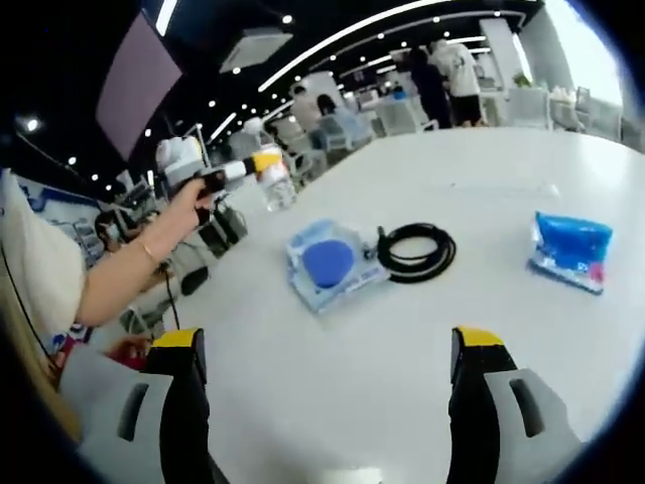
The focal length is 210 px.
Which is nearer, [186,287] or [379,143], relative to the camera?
[186,287]

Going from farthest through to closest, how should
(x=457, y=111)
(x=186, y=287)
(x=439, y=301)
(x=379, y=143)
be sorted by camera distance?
(x=457, y=111) > (x=379, y=143) > (x=186, y=287) > (x=439, y=301)

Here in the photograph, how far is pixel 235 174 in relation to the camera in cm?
28.5

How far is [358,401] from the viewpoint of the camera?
152 millimetres

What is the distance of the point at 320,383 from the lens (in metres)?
0.18

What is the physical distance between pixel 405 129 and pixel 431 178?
1.96 metres

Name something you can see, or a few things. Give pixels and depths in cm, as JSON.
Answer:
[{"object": "bottle", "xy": [274, 184], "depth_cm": 34.7}]

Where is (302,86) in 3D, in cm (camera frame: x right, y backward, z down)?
(-39.2, -285.8, -249.4)

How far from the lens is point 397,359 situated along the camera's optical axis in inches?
6.80

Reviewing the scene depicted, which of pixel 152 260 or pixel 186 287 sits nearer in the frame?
pixel 152 260

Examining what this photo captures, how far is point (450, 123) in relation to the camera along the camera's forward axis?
184.7 centimetres

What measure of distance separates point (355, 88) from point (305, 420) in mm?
3685

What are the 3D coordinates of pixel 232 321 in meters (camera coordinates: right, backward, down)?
(-0.158, -0.314, 0.139)

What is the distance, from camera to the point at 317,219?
0.49 meters

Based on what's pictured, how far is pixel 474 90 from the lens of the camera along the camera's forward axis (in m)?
1.42

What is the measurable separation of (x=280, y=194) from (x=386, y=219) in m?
0.20

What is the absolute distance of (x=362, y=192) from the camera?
1.712 ft

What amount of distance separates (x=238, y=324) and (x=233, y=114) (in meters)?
5.49
